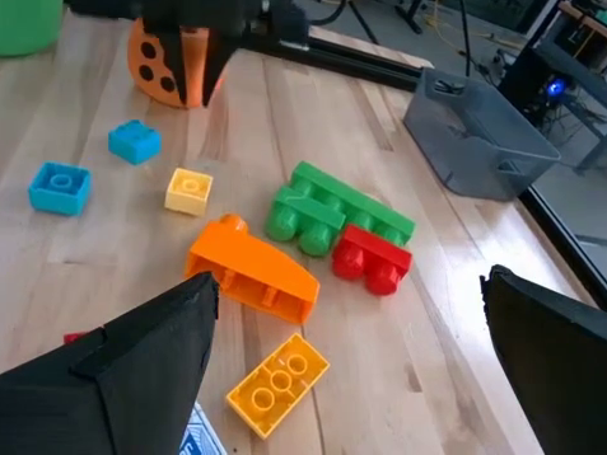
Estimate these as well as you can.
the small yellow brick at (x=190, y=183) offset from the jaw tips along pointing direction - 24 centimeters.
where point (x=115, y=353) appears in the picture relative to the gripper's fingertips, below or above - Below.
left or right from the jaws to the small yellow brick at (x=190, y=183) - Left.
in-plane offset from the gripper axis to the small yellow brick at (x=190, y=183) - 12 centimeters to the left, 4 centimeters down.
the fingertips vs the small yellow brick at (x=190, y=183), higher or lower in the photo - Lower.
